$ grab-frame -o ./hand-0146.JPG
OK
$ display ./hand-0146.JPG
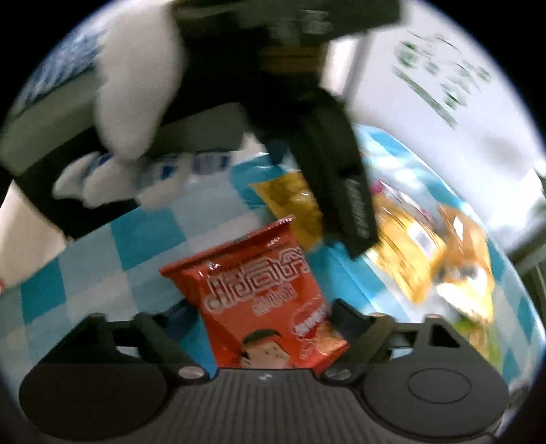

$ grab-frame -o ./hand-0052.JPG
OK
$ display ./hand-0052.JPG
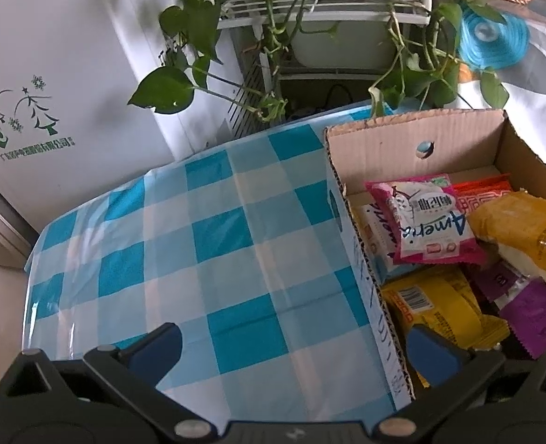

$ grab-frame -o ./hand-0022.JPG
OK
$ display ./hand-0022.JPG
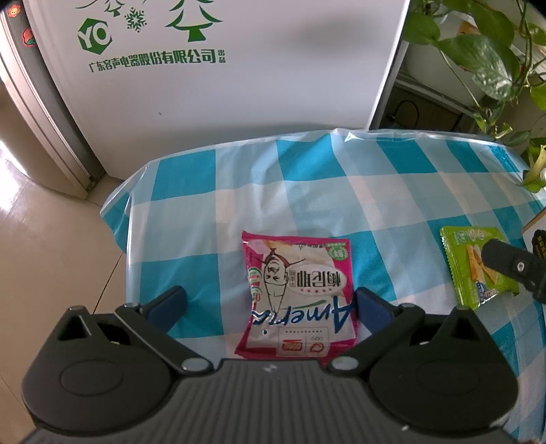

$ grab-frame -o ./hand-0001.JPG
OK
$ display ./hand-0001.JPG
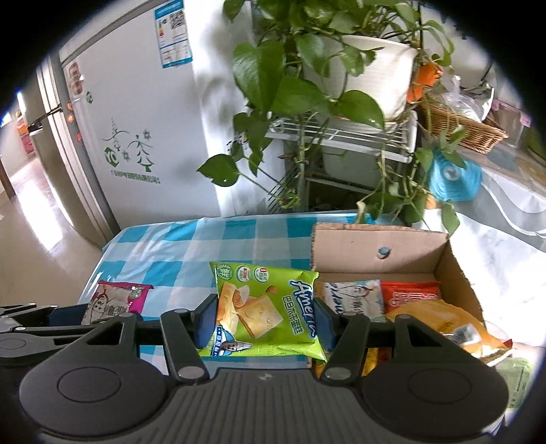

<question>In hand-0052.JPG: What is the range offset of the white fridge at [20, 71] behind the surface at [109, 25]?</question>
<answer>about 4.7 cm</answer>
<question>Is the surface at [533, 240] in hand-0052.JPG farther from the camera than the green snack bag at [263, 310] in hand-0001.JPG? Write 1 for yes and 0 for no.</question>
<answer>1</answer>
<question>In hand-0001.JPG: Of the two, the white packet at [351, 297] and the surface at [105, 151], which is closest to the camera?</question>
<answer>the white packet at [351, 297]</answer>
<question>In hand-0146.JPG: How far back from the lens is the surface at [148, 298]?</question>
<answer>about 14.7 cm</answer>
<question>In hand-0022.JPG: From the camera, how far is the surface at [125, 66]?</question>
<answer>about 23.2 cm</answer>
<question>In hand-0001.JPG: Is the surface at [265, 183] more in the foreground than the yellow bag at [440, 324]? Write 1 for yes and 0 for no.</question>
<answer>0</answer>
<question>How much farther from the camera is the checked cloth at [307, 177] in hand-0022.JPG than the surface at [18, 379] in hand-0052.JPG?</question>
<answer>13.6 cm</answer>
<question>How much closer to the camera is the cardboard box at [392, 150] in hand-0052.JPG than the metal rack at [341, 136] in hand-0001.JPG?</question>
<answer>5.1 cm</answer>
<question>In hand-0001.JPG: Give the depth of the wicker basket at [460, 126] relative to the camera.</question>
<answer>about 27.3 cm</answer>
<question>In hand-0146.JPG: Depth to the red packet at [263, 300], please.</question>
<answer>about 12.3 cm</answer>
